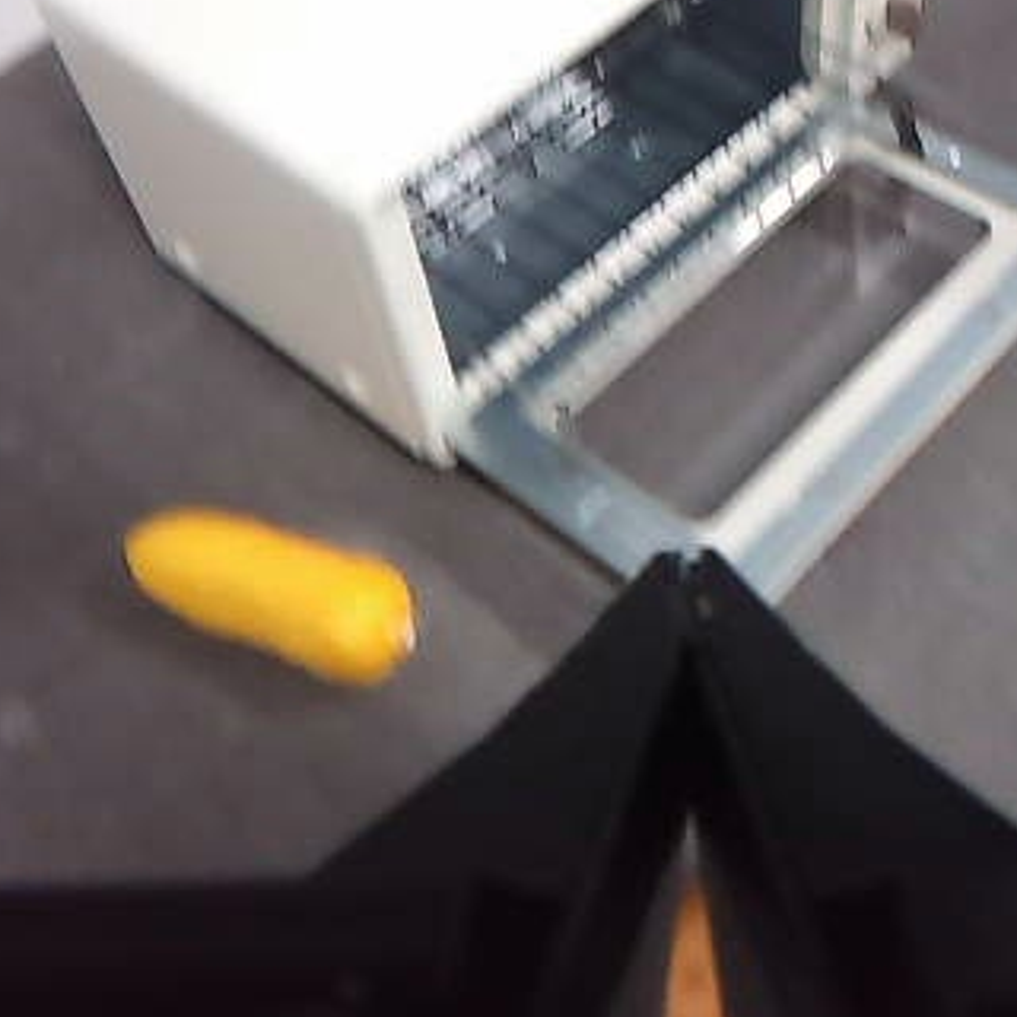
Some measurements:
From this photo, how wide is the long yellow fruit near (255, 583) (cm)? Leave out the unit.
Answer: 4.6
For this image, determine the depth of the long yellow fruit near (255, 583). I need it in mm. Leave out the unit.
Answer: 590
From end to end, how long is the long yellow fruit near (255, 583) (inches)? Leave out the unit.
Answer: 5.2
